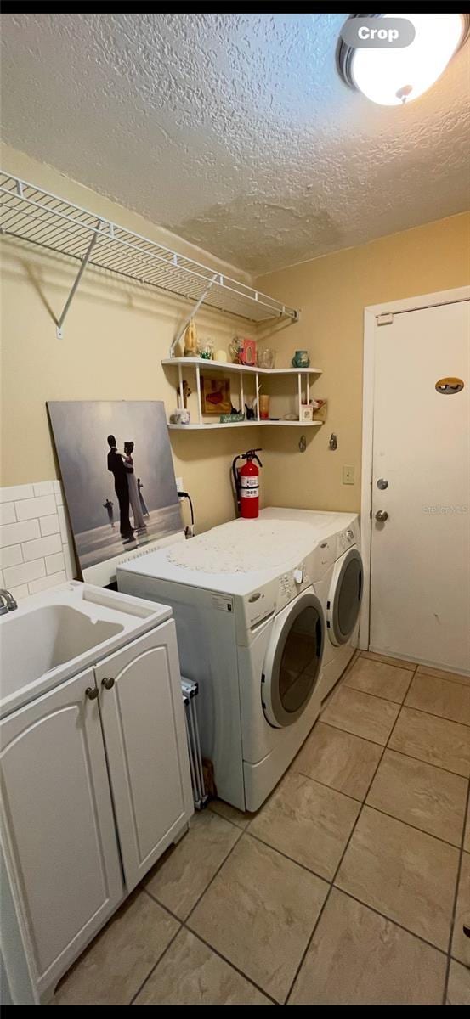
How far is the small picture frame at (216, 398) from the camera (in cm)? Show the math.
Opposite edges: (215, 377), (215, 416)
True span ≈ 21.6 cm
Apparent span = 416 − 377 = 39 px
Focal length ≈ 400 px
Distance from the camera = focal length × true span ÷ apparent span = 400 × 21.6 ÷ 39 = 221.5 cm
